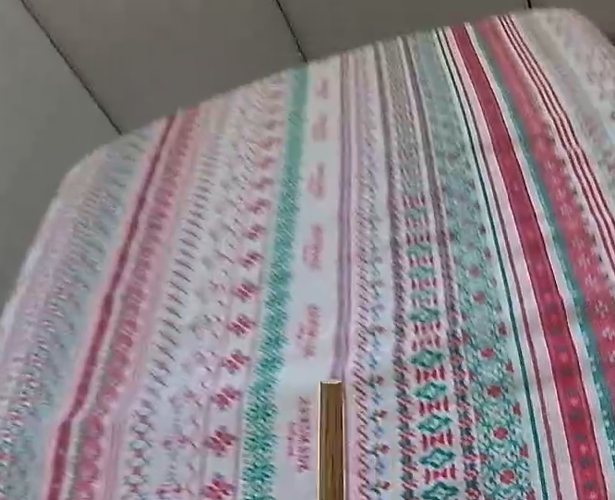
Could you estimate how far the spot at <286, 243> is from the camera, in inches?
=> 15.9 inches
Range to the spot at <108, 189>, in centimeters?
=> 57.4 centimeters
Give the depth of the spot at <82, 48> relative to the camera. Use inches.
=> 39.6 inches
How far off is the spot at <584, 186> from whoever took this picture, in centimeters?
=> 34.6 centimeters
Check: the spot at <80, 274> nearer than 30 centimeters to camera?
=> no
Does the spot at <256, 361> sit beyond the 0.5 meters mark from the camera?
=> no
